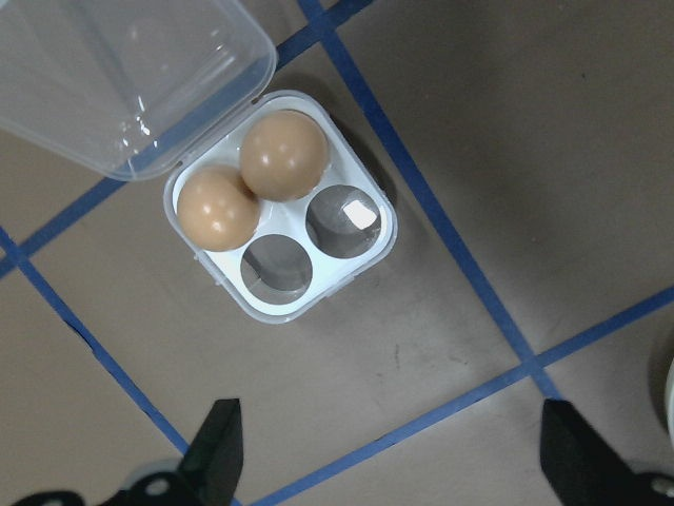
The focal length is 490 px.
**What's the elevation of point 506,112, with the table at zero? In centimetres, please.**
0.0cm

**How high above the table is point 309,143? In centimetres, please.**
4.9cm

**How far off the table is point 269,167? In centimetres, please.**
5.7cm

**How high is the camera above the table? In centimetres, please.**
28.0cm

